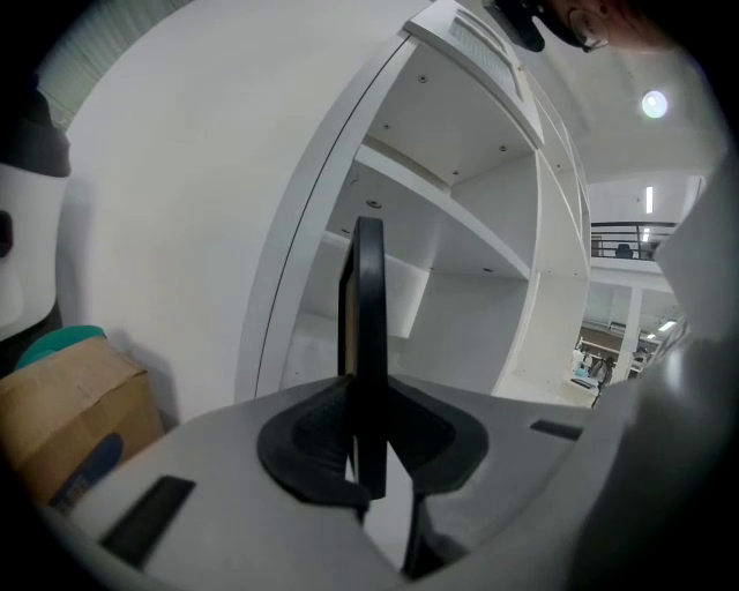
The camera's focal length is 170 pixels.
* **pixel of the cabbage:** Not in this picture.
